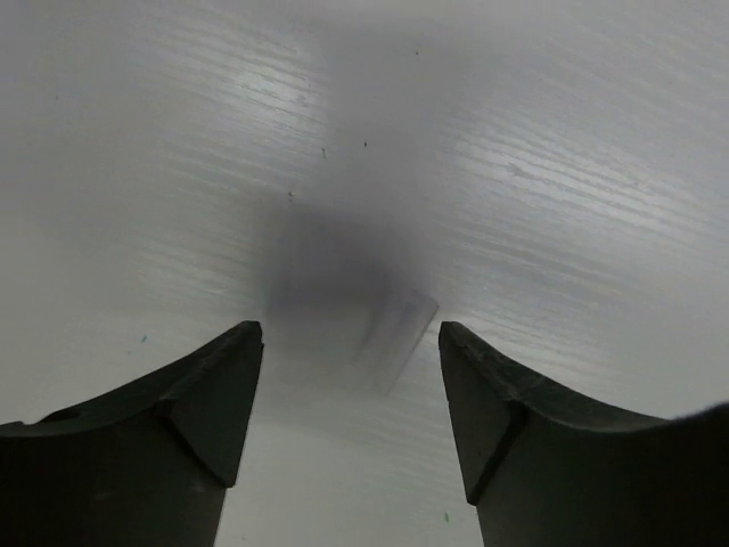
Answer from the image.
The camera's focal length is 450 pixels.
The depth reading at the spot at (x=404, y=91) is 13 centimetres.
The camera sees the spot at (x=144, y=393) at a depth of 9 centimetres.
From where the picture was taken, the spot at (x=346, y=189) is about 14 centimetres away.
